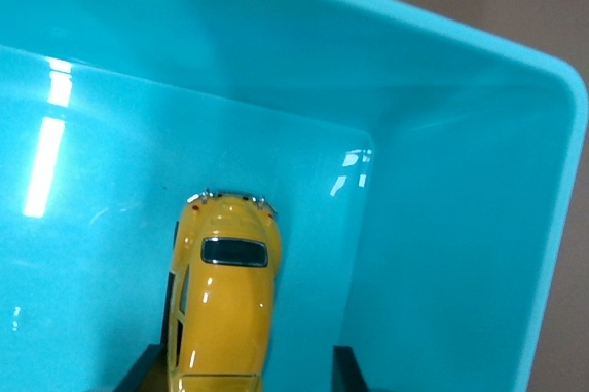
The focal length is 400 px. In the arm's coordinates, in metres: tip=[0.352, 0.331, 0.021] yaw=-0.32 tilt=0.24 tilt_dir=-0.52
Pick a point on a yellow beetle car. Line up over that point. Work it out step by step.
Yellow beetle car: at (223, 316)
Spot straight below the gripper: (249, 363)
Offset right in the picture ≈ -0.011 m
Offset up in the picture ≈ 0.026 m
Picture right, in the arm's axes = (cos(yaw), sin(yaw)) = (cos(-0.32), sin(-0.32)) = (0.949, -0.315)
Picture up, in the arm's axes = (-sin(yaw), cos(yaw)) = (0.315, 0.949)
Move = offset right × picture right + offset up × picture up = -0.011 × (0.949, -0.315) + 0.026 × (0.315, 0.949) = (-0.002, 0.028) m
Goal = tip + move = (0.352, 0.331) + (-0.002, 0.028) = (0.350, 0.359) m
Distance to move = √((-0.002)² + 0.028²) = 0.028 m
Lined up to begin with (within 0.02 m)? 0.028 ≥ 0.02, so no
